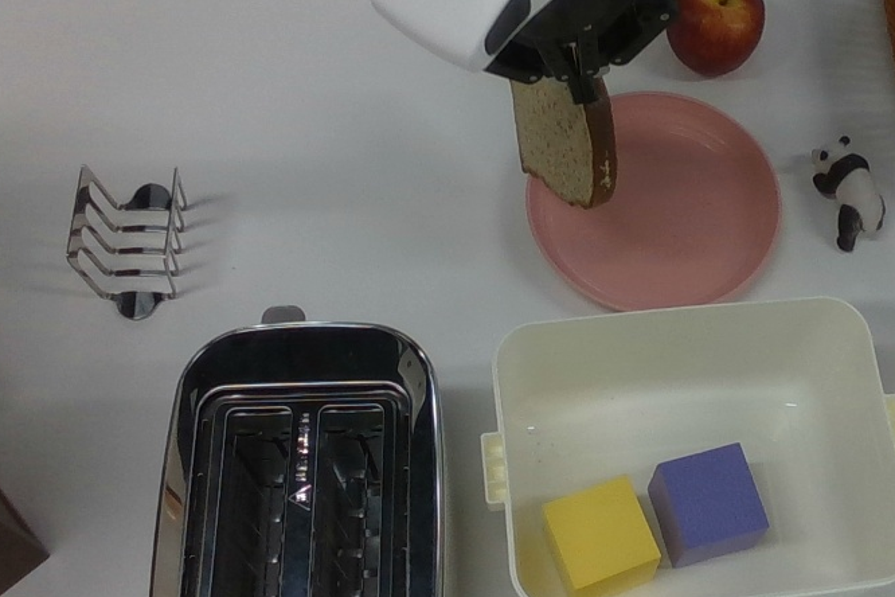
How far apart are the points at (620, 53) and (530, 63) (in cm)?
5.4
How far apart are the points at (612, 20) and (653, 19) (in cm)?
2.3
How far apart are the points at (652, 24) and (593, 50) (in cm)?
3.6
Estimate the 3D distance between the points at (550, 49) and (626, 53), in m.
0.05
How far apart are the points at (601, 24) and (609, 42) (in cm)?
3.8
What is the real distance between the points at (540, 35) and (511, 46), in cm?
7.9
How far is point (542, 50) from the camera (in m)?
0.67
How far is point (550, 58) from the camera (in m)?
0.68
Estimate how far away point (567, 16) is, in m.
0.60
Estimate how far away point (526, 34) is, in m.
0.62
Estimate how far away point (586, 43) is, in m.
0.67
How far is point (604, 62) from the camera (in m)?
0.71
